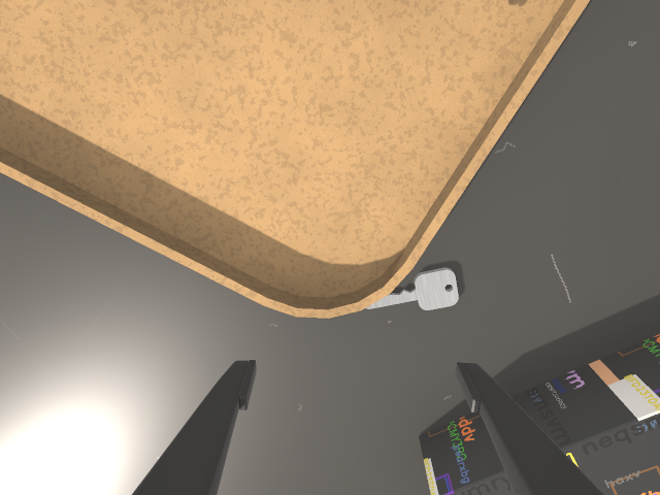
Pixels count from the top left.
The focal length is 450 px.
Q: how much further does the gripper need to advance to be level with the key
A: 81 mm.
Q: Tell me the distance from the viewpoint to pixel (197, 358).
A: 246 mm.
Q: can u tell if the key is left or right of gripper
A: Right.
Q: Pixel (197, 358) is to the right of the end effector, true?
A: No.
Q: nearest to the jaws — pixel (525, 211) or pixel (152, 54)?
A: Pixel (525, 211).
